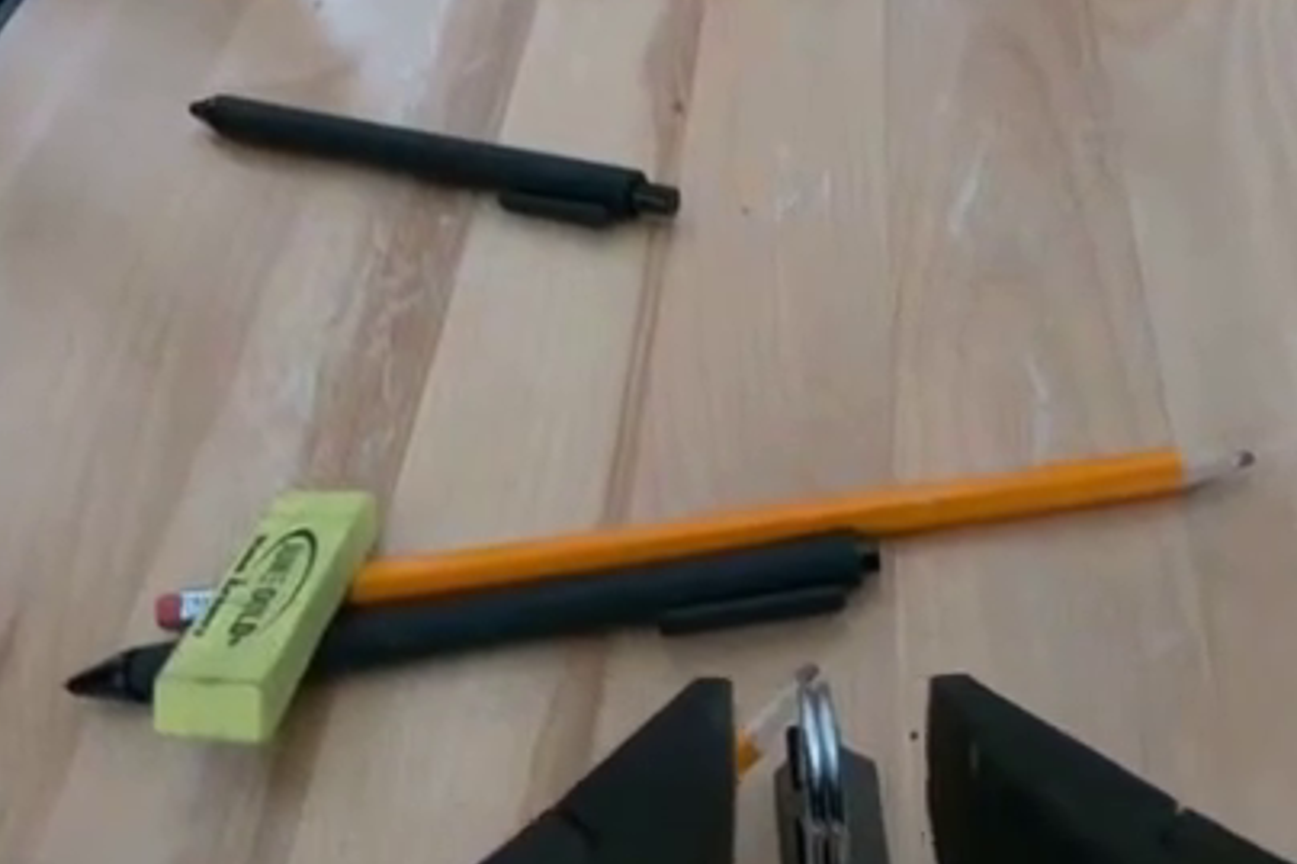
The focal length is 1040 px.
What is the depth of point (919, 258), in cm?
20.5
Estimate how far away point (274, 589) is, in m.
0.170
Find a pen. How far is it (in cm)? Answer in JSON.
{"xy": [560, 187], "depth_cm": 22.7}
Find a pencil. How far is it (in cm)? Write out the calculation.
Position in the image: (900, 509)
Endpoints: (350, 587), (1252, 460)
Span in the image = √((1252 − 350)² + (587 − 460)²) = 911 px
Actual span ≈ 15.1 cm
Distance = focal length × actual span / span in the image = 1040 × 15.1 / 911 = 17.2 cm
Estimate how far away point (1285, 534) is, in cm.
16.1
